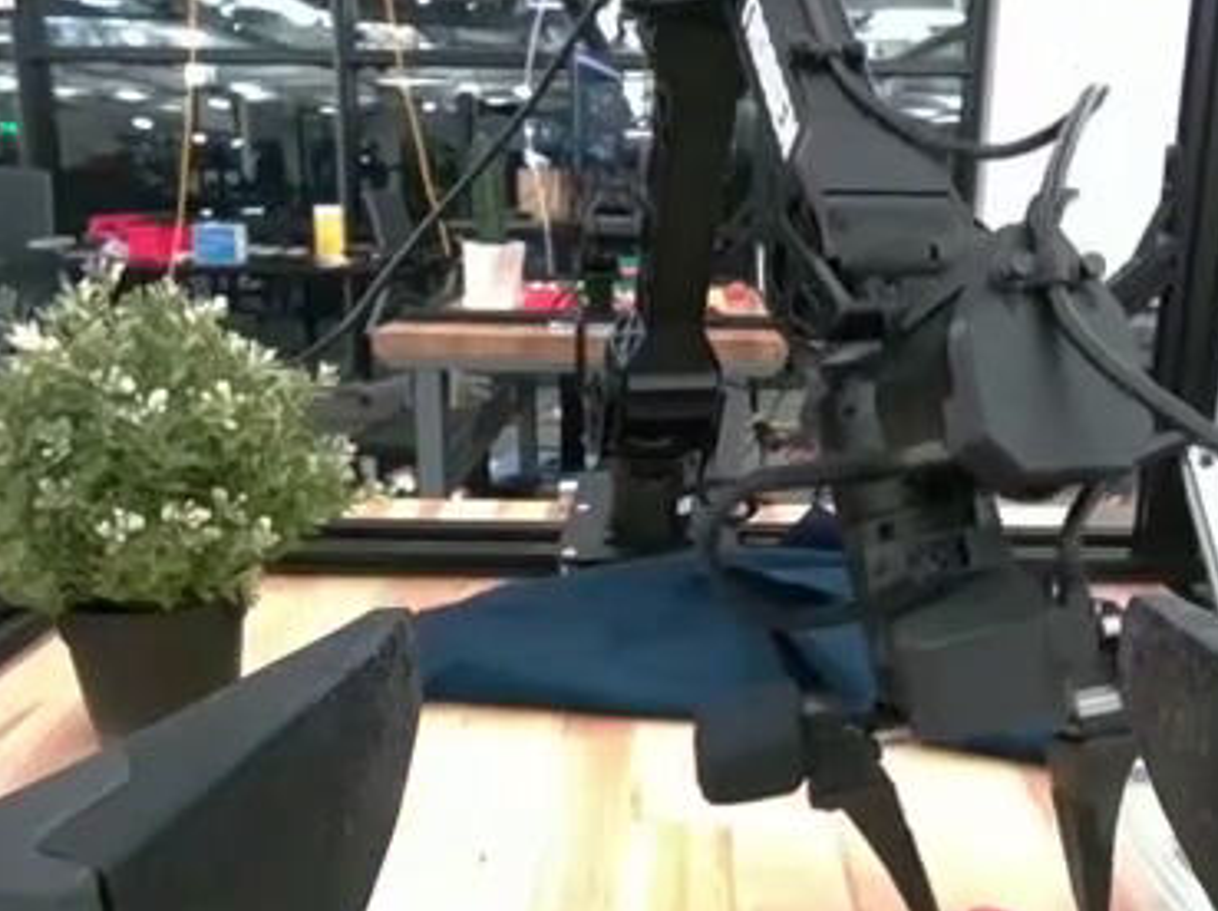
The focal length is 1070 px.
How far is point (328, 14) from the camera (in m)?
4.42
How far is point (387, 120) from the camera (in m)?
4.49
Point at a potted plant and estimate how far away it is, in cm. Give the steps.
Location: (133, 467)
Edge pixels: (22, 605), (229, 331)
Span in pixels = sqrt((229 - 22)**2 + (605 - 331)**2) = 343 px
Real span ~ 14.7 cm
Distance = focal length * real span / span in pixels = 1070 * 14.7 / 343 = 45.9 cm
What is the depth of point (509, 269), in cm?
232.9
